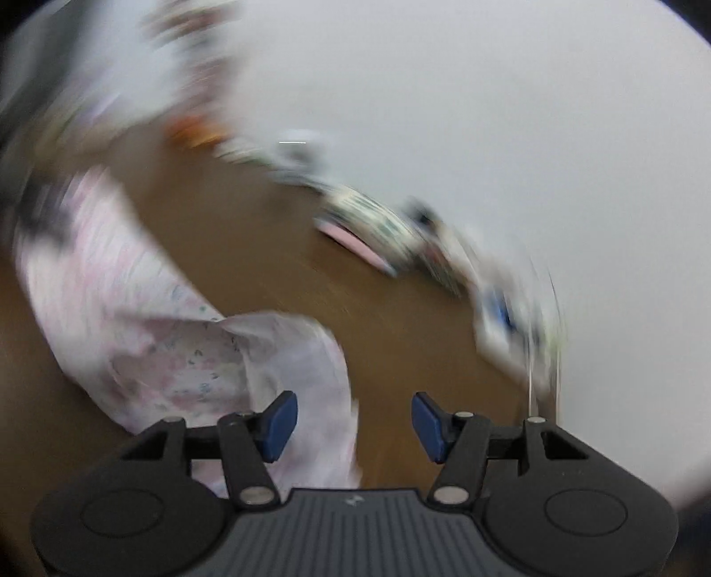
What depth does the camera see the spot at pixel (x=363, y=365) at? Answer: 15.0 inches from the camera.
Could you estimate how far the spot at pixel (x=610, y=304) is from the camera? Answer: Looks like 21.5 inches.
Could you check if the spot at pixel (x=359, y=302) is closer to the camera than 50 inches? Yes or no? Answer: yes
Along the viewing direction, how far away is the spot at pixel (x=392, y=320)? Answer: Approximately 18.9 inches.
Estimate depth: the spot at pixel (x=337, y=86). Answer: 26.4 inches.
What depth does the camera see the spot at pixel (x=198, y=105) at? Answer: It's roughly 30.6 inches from the lens.
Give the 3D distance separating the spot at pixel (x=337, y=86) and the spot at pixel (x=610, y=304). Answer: I get 31.9 inches.
